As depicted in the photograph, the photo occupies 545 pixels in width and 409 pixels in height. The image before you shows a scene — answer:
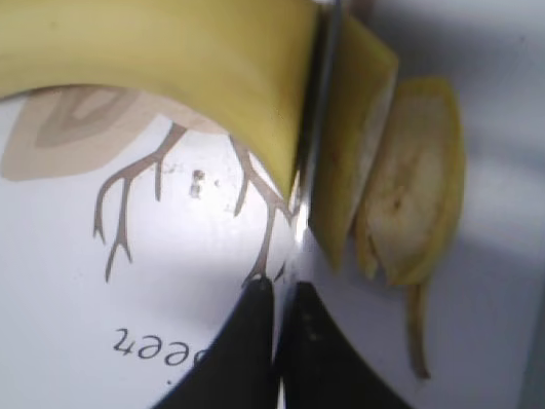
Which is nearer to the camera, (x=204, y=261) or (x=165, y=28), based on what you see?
(x=165, y=28)

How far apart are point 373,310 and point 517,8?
0.323 ft

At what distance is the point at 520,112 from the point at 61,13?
12.8 centimetres

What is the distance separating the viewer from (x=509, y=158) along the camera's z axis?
14.9cm

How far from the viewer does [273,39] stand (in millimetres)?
121

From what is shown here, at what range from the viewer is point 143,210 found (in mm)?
166

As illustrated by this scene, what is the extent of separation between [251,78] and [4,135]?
10.0 centimetres

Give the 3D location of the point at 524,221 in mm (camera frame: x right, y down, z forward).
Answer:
(74, 5, 150)

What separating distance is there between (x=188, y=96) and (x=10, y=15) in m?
0.048

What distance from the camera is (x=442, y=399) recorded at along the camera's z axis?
15.8 centimetres

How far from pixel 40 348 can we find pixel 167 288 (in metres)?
0.051

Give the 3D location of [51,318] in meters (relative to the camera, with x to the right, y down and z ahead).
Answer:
(-0.075, 0.039, 0.175)

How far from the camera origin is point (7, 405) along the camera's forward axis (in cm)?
18.0

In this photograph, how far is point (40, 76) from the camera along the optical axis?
0.451 ft

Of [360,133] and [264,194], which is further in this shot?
[264,194]

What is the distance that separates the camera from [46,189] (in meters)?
0.171

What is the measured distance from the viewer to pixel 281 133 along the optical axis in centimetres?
12.5

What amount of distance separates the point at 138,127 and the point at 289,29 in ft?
0.215

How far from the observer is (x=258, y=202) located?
16.0 cm

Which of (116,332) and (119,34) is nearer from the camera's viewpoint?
(119,34)

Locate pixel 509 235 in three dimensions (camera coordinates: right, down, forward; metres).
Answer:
(0.070, 0.009, 0.151)
